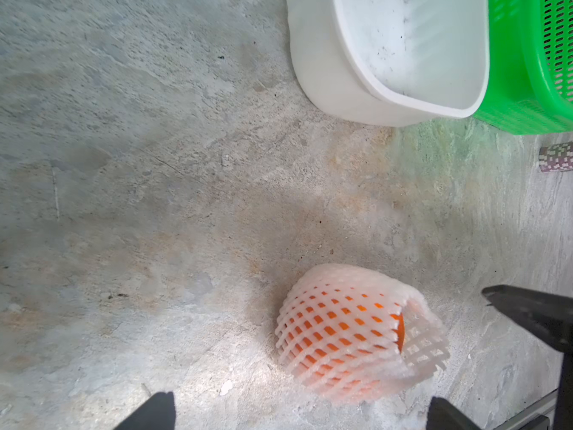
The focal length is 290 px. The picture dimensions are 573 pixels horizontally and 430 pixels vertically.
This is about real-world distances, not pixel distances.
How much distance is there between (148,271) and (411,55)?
27.9cm

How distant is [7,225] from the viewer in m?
0.131

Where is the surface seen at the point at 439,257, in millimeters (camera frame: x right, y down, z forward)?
(164, 43, 291)

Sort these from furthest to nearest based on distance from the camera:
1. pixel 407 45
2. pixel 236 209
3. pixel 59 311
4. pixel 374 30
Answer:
1. pixel 407 45
2. pixel 374 30
3. pixel 236 209
4. pixel 59 311

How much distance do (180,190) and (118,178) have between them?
29mm

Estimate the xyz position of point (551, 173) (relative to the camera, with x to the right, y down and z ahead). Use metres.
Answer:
(0.450, -0.065, 0.459)

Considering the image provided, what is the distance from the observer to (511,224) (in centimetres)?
37.8

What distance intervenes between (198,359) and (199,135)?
0.402 ft

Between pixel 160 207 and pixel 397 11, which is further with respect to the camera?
pixel 397 11

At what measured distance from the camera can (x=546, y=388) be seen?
0.429 metres

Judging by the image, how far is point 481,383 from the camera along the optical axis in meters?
0.325

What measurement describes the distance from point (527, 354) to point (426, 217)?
317 millimetres

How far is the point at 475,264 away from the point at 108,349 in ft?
1.207

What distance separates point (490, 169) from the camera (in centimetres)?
35.2

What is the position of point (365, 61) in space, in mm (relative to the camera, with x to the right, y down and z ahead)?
(67, -119, 244)

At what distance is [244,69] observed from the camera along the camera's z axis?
0.619ft

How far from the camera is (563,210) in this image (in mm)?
487

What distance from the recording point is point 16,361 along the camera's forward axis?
12.9cm

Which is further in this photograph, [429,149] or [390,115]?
[429,149]

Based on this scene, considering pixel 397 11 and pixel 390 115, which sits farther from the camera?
pixel 397 11

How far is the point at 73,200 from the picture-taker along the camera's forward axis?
5.63 inches

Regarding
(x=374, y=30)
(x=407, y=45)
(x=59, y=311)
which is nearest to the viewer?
(x=59, y=311)

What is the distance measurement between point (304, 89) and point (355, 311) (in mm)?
144
